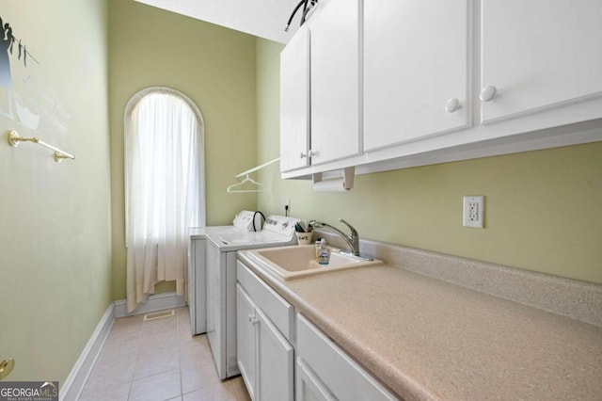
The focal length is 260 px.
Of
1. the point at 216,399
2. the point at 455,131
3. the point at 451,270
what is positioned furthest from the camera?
the point at 216,399

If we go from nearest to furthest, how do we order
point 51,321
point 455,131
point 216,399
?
1. point 455,131
2. point 51,321
3. point 216,399

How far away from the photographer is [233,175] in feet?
10.3

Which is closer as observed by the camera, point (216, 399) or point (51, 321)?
point (51, 321)

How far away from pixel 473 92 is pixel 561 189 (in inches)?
16.4

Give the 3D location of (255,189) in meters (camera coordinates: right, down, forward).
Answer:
(-0.58, -0.14, 3.26)

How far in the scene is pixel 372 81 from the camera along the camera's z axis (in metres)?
0.95

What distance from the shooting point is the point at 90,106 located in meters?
1.97

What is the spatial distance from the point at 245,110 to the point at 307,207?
1780 mm

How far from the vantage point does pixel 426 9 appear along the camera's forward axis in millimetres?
755

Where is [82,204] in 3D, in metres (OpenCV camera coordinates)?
(-1.50, 0.03, 1.75)

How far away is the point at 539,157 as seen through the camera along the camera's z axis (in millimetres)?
798

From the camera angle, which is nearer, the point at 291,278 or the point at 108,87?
the point at 291,278

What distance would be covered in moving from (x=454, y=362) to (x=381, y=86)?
0.84m

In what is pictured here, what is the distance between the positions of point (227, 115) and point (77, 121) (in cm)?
162

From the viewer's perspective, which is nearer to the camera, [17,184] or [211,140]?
[17,184]

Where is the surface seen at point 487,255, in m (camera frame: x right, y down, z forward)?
(0.67, 0.20, 0.92)

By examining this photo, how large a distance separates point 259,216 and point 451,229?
71.8 inches

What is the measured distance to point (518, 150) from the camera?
2.74 feet

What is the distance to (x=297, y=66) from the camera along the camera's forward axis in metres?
1.47

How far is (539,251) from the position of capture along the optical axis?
2.61 ft

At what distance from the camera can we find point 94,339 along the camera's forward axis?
76.7 inches

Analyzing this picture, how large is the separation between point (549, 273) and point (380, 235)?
685 mm
